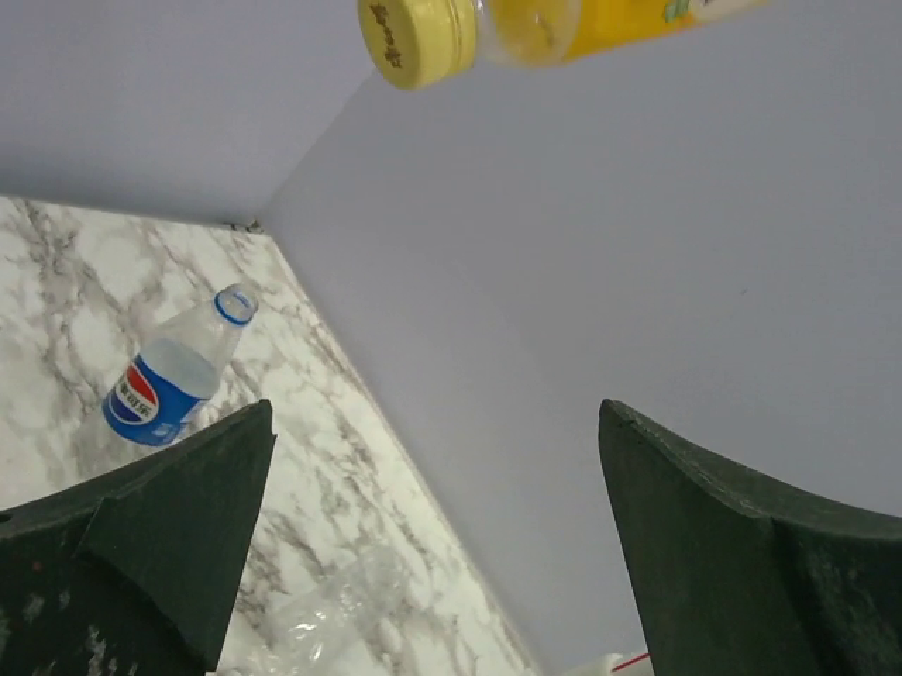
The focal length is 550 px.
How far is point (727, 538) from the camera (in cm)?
7.6
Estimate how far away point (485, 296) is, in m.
0.76
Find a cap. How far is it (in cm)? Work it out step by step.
Position in the image: (416, 34)
Endpoints: (367, 45), (475, 45)
Size in pixels = 475 - 367 = 108 px
Real size ≈ 2.9 cm
Depth = focal length * real size / size in pixels = 550 * 2.9 / 108 = 14.8 cm
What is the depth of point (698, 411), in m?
0.64
